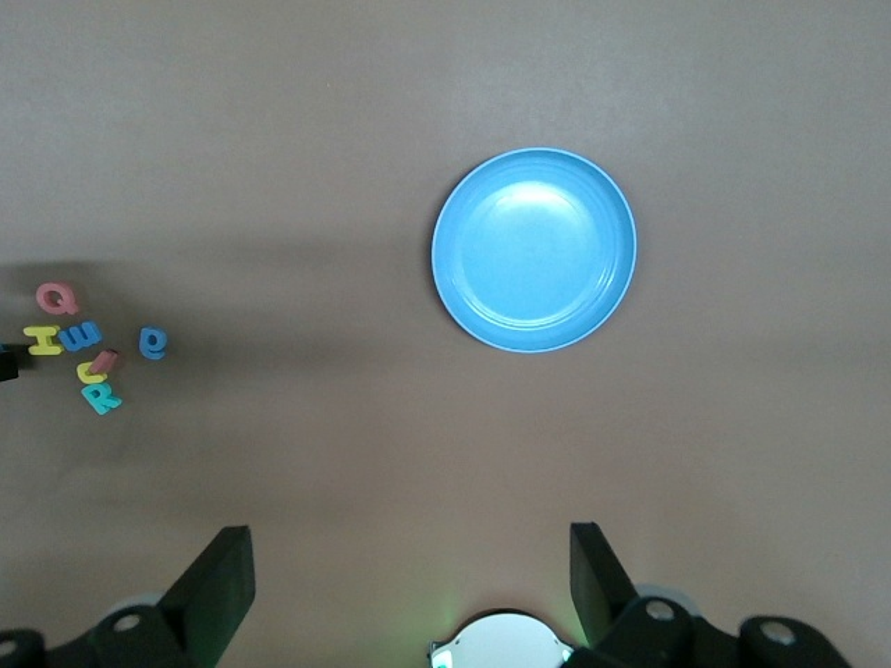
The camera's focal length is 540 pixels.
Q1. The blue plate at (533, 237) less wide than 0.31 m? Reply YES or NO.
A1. YES

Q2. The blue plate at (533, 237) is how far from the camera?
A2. 0.532 m

